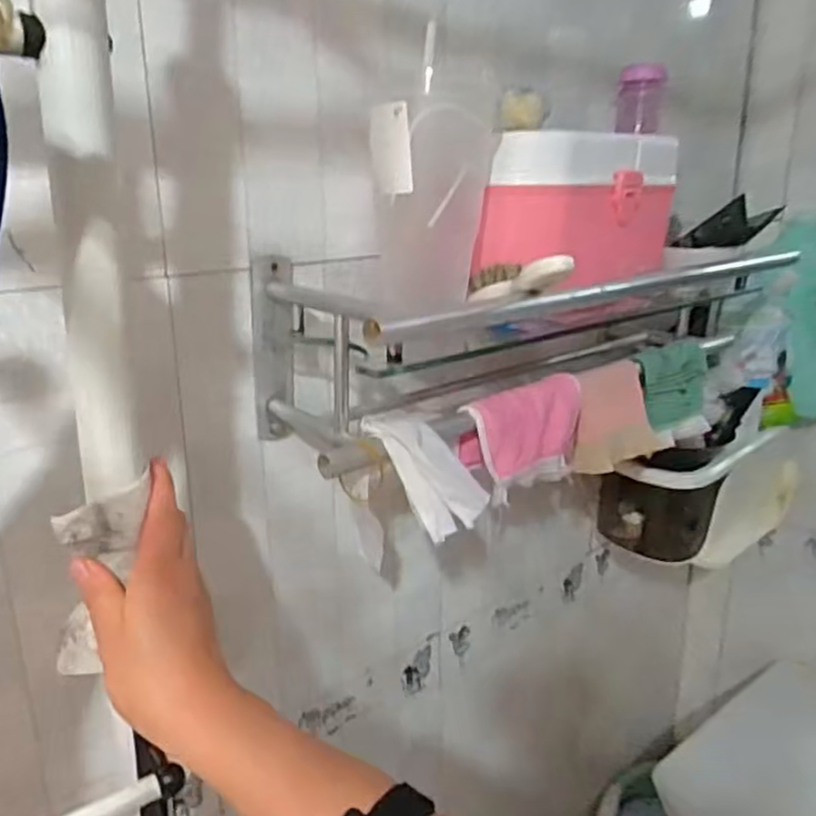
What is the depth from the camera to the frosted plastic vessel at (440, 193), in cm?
55.8
